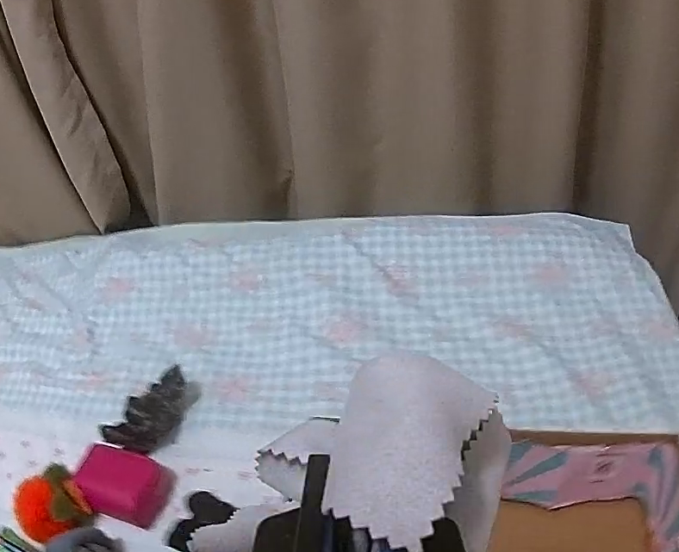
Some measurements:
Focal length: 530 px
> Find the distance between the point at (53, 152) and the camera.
82.0 cm
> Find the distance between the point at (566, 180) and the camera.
80.9 cm
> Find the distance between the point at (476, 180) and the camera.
82.9 cm
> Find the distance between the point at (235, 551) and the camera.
11.6 cm
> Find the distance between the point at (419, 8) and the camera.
67.7 cm
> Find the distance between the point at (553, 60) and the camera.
69.7 cm
